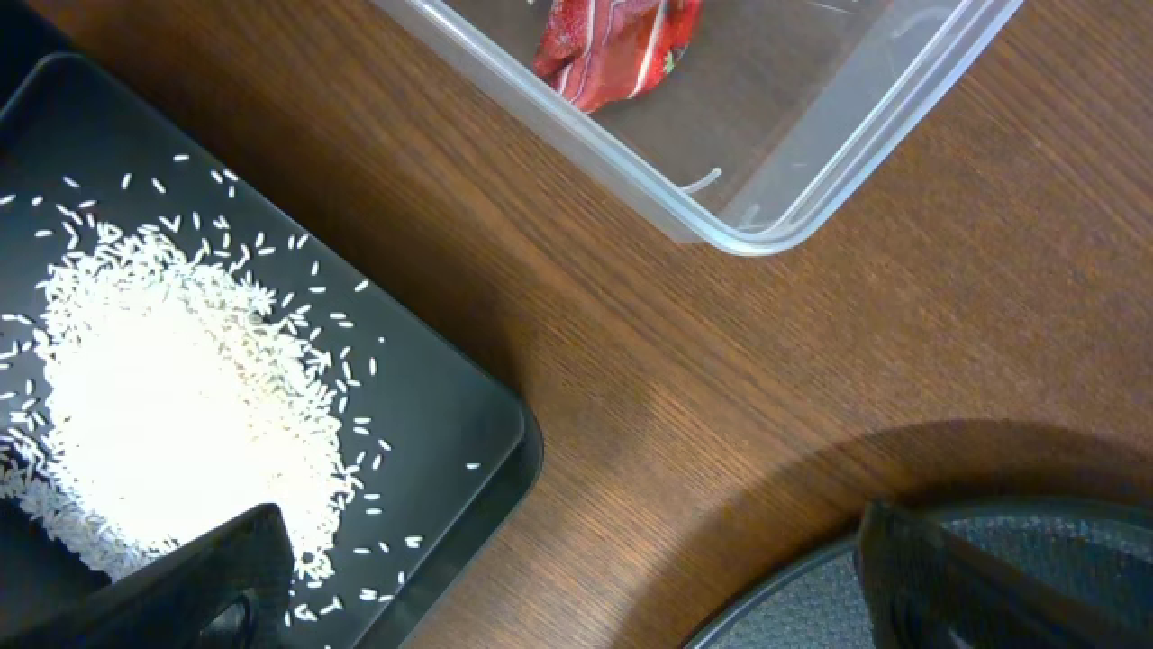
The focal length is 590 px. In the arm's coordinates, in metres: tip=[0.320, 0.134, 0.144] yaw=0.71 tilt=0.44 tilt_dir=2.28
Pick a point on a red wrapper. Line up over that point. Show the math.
Red wrapper: pixel (615, 44)
Going straight down, the gripper lands at: (575, 399)
Error right in the image ~ 0.013 m
Error up in the image ~ 0.136 m
Image right, in the arm's axes = (cos(yaw), sin(yaw)) = (cos(0.71), sin(0.71)) = (0.758, 0.652)
Image up, in the arm's axes = (-sin(yaw), cos(yaw)) = (-0.652, 0.758)
Move = error right * image right + error up * image up = 0.013 * (0.758, 0.652) + 0.136 * (-0.652, 0.758) = (-0.079, 0.112) m
New position = tip + move = (0.320, 0.134) + (-0.079, 0.112) = (0.241, 0.246) m
Length of the move = sqrt((-0.079)**2 + 0.112**2) = 0.137 m
Lined up already (within 0.02 m)? 0.137 >= 0.02, so no
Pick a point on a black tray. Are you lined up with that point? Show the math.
Black tray: pixel (85, 134)
Going straight down, the gripper lands at: (575, 399)
Error right in the image ~ -0.201 m
Error up in the image ~ 0.107 m
Image right, in the arm's axes = (cos(yaw), sin(yaw)) = (cos(0.71), sin(0.71)) = (0.758, 0.652)
Image up, in the arm's axes = (-sin(yaw), cos(yaw)) = (-0.652, 0.758)
Move = error right * image right + error up * image up = -0.201 * (0.758, 0.652) + 0.107 * (-0.652, 0.758) = (-0.222, -0.050) m
New position = tip + move = (0.320, 0.134) + (-0.222, -0.050) = (0.098, 0.084) m
Length of the move = sqrt((-0.222)**2 + (-0.050)**2) = 0.228 m
Lined up (within 0.02 m)? 0.228 >= 0.02, so no
